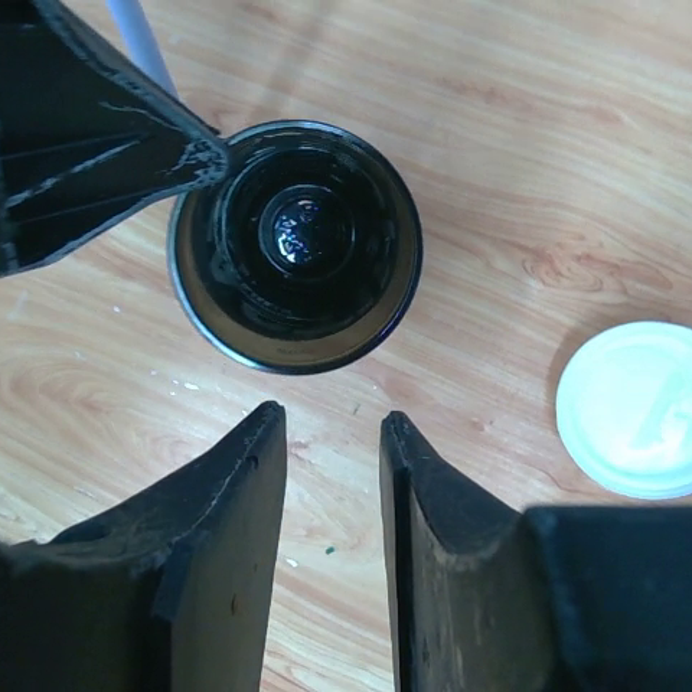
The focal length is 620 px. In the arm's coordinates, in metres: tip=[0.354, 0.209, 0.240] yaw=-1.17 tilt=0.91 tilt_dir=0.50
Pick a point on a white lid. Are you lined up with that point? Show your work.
White lid: at (652, 389)
Spot straight below the gripper: (402, 382)
Offset right in the image ≈ 0.135 m
Offset up in the image ≈ -0.004 m
Image right, in the arm's axes = (cos(yaw), sin(yaw)) = (cos(-1.17), sin(-1.17)) = (0.390, -0.921)
Image up, in the arm's axes = (-sin(yaw), cos(yaw)) = (0.921, 0.390)
Move = offset right * image right + offset up * image up = 0.135 * (0.390, -0.921) + (-0.004) * (0.921, 0.390) = (0.049, -0.126) m
Goal = tip + move = (0.354, 0.209) + (0.049, -0.126) = (0.403, 0.083) m
Length of the move = sqrt(0.049^2 + (-0.126)^2) = 0.135 m
Lined up (within 0.02 m)? 0.135 >= 0.02, so no
